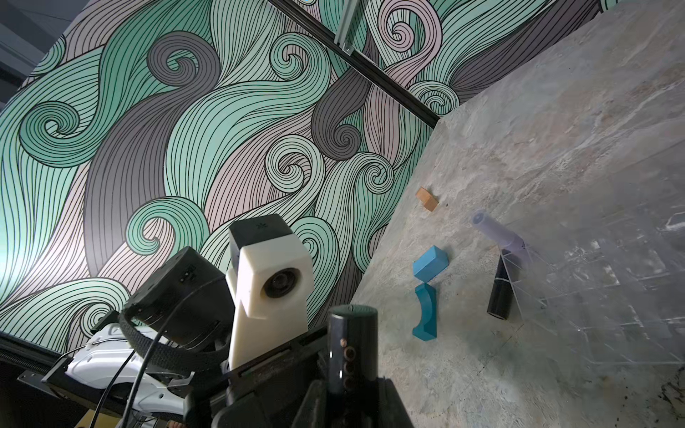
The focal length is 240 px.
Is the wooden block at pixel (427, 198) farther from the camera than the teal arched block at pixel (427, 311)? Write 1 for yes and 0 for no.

1

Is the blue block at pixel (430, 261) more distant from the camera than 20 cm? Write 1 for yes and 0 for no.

1

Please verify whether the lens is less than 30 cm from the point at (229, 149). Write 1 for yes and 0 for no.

0

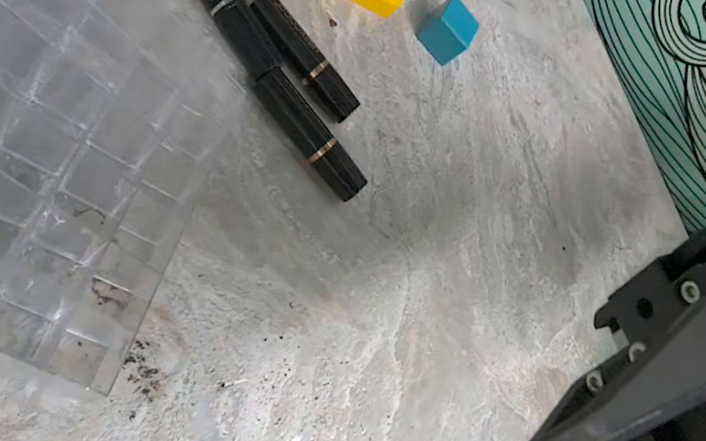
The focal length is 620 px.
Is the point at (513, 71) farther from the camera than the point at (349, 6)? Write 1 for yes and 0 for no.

1

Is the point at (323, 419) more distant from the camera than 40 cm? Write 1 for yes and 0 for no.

0

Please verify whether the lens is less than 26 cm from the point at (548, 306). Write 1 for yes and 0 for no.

0

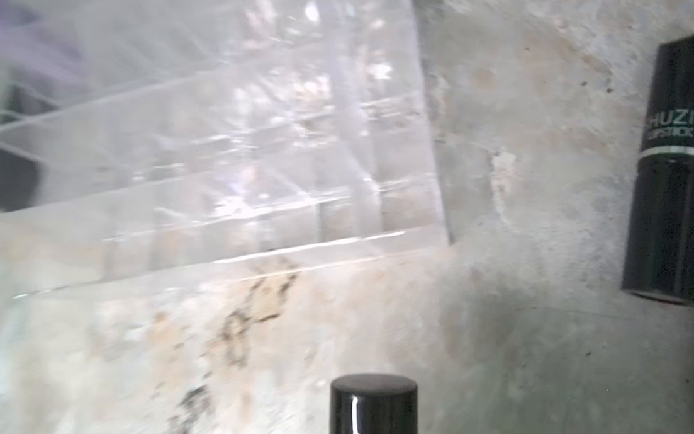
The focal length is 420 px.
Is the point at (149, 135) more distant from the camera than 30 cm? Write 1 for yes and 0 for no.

0

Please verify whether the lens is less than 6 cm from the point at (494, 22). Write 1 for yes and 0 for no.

0

